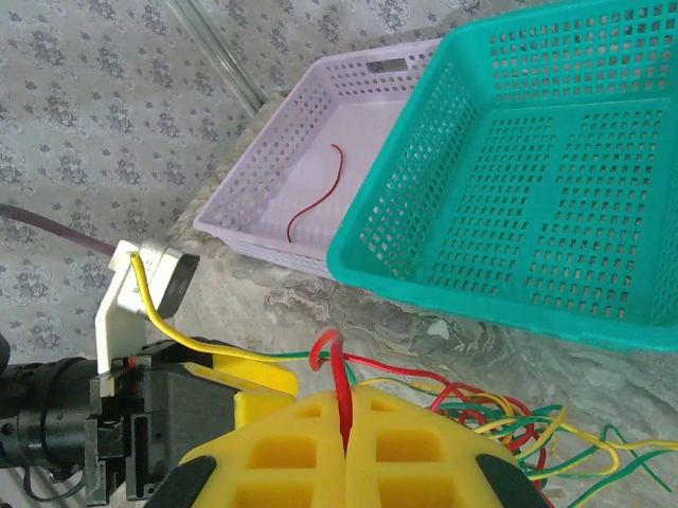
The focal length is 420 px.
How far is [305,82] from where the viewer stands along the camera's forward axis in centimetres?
63.4

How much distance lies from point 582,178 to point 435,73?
186mm

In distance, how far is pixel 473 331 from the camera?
36.9 cm

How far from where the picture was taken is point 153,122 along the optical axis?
2.397 feet

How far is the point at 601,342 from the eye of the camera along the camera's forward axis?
0.751 feet

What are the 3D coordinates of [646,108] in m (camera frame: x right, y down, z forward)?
(0.310, -0.148, 0.415)

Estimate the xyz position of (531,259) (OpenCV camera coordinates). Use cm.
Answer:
(17.5, 0.5, 37.8)

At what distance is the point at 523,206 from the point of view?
414mm

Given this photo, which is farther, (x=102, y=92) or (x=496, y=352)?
(x=102, y=92)

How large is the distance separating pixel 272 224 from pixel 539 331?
1.366 feet

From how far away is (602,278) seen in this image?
343 millimetres

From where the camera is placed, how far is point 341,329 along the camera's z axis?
0.43 m

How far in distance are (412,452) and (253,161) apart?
55.6cm

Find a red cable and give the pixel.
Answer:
(337, 375)

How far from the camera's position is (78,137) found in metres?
0.64

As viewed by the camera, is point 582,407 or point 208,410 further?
point 582,407

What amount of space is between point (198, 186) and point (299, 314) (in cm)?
46.8

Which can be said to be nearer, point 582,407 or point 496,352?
point 582,407
